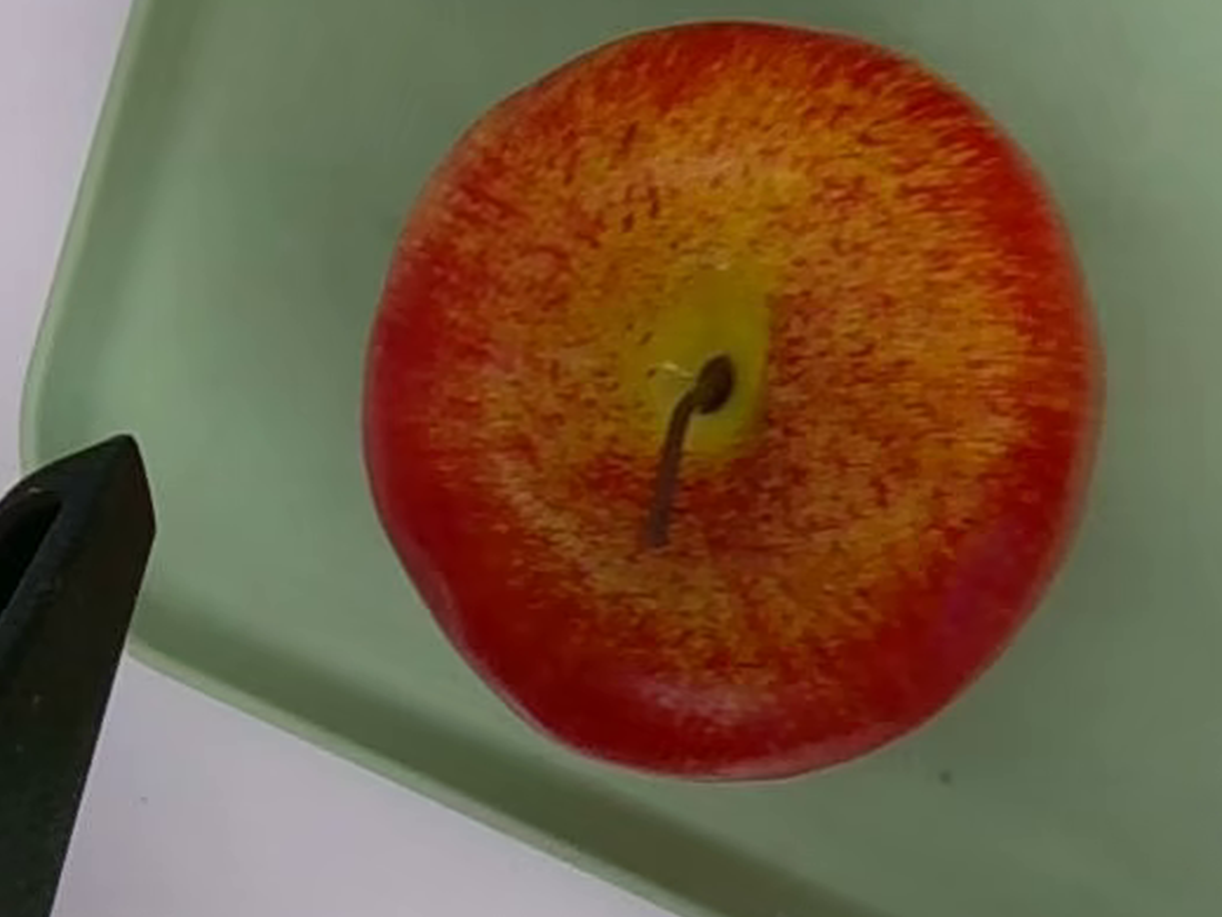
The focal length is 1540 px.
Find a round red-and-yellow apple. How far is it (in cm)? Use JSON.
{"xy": [732, 396], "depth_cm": 14.6}
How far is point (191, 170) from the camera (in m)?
0.228
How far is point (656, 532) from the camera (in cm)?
14.5
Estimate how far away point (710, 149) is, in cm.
14.3
